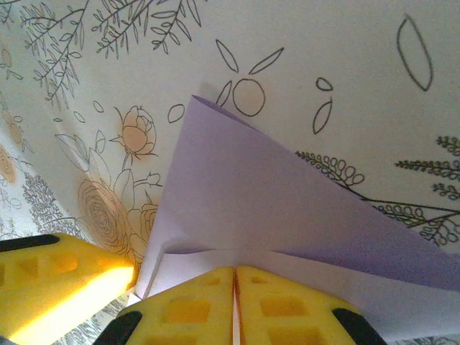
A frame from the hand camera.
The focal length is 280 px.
**Estimate the distance between the camera and the lilac paper at (240,192).**
8.0 cm

**how much do we translate the arm in the plane perpendicular to the gripper's axis to target the lilac paper at (240,192)**
right 0.1 cm; up 3.3 cm

